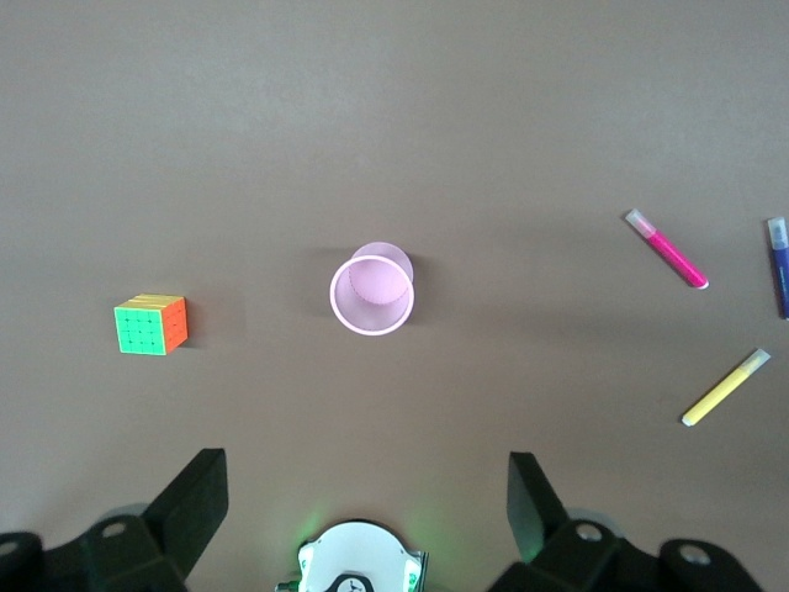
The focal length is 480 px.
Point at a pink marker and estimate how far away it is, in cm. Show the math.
Position in the image: (666, 249)
Edges: (628, 212), (704, 288)
Size in the image = √((704 - 628)² + (288 - 212)²) = 107 px
Physical size ≈ 13.3 cm
Distance from the camera = focal length · physical size / size in the image = 480 · 13.3 / 107 = 59.7 cm
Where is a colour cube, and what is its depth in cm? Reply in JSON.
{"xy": [152, 323], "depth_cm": 57.9}
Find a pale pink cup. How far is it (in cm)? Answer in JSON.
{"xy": [335, 297], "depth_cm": 51.6}
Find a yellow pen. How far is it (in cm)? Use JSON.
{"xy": [726, 386], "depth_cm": 60.7}
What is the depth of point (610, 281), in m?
0.585
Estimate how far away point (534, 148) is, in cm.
54.6
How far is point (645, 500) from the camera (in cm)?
67.0
